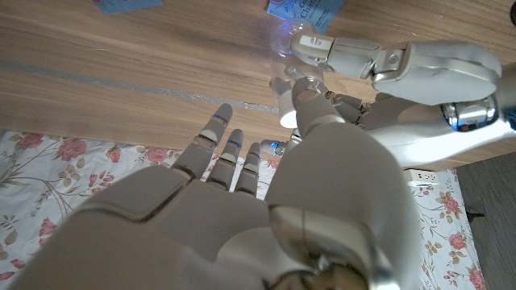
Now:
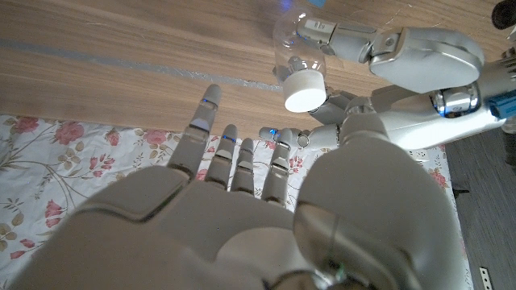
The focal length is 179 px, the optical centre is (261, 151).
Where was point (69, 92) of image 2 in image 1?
[73, 111]
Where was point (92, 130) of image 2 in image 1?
[94, 146]
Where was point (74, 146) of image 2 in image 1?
[75, 162]
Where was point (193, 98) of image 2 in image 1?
[193, 118]
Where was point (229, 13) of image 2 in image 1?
[229, 40]
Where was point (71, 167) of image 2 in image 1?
[70, 184]
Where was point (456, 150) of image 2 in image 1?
[469, 173]
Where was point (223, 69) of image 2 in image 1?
[224, 92]
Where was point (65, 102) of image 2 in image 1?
[69, 120]
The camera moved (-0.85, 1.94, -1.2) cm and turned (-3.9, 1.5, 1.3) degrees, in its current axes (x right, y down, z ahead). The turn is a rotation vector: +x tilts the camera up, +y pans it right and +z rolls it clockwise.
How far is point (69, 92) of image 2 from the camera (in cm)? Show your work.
Same point in image 1: (73, 111)
Lens distortion: small
With the camera's turn undone = (73, 111) rotated by (3.9, -1.5, -1.3) degrees = (58, 101)
Parallax in x = 58 - 69 = -11 px
Pixels from centre = 58 - 261 = -203 px
Depth = (focal length × move right - pixels from centre × move ahead) / parallax = (179 × (-0.85) - (-203) × (-1.2)) / (-11) = (-152.15 - 243.6) / (-11) = -395.75 / (-11) = 36.0 cm
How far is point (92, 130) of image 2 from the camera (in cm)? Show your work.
Same point in image 1: (94, 146)
Lens distortion: small
With the camera's turn undone = (94, 146) rotated by (3.9, -1.5, -1.3) degrees = (84, 137)
Parallax in x = 84 - 92 = -8 px, too small to triangulate
Depth ≈ 49.3 cm
